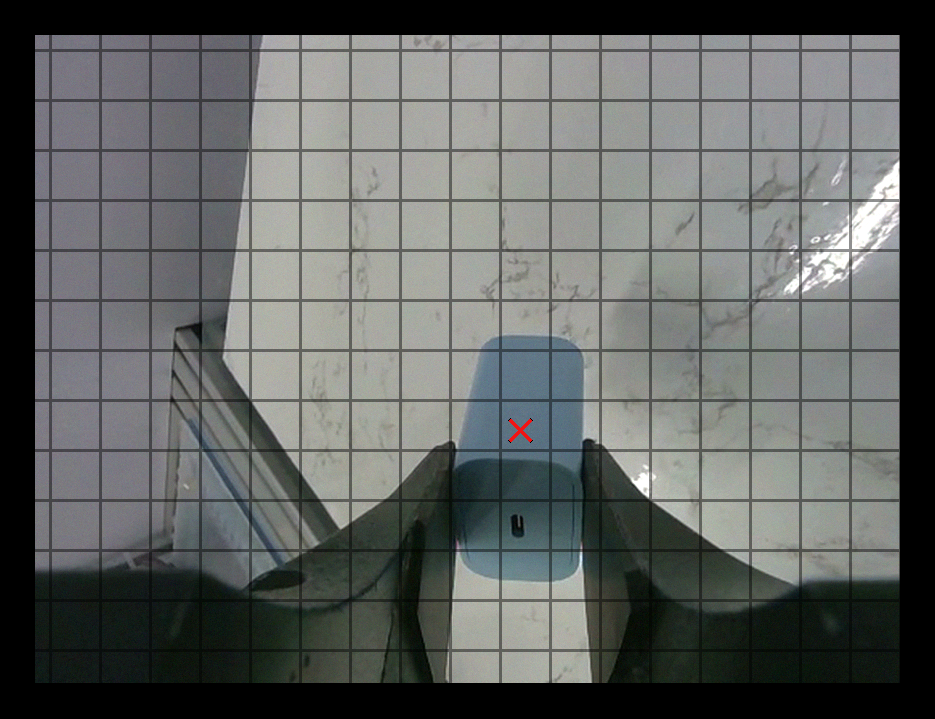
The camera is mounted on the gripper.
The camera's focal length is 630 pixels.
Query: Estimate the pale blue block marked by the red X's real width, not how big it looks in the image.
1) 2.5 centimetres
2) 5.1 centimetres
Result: 1)
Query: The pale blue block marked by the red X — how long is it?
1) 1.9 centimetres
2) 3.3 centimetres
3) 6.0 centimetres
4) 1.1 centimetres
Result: 3)
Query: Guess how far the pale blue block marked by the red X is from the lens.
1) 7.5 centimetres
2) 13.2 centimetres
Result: 2)
